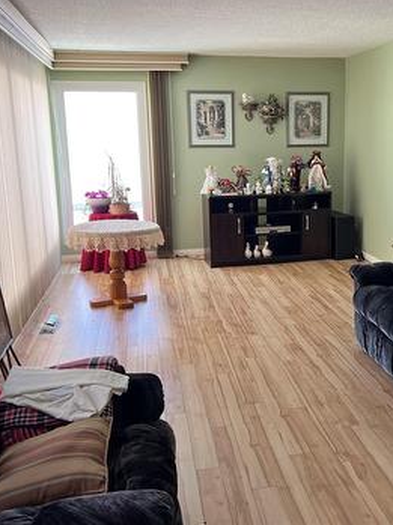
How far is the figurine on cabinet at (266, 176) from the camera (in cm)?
631.4
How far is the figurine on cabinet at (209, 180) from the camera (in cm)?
604.7
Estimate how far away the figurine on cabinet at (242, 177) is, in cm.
626.0
